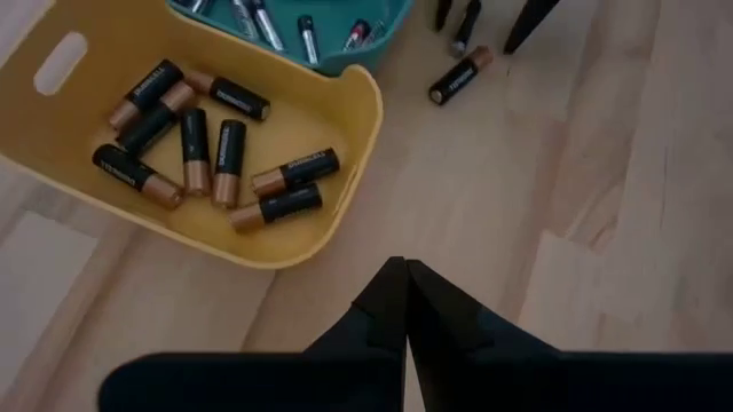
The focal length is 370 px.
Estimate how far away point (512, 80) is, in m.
0.252
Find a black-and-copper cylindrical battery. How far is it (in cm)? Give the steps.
Location: (123, 166)
Endpoints: (97, 150), (180, 202)
Span in pixels = √((180 − 97)² + (202 − 150)²) = 98 px
True span ≈ 5.0 cm
Distance = focal length × true span / span in pixels = 370 × 5.0 / 98 = 18.9 cm
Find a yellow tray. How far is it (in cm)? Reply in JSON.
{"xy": [326, 109], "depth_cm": 21.1}
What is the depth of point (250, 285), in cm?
19.8
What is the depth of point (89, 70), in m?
0.184
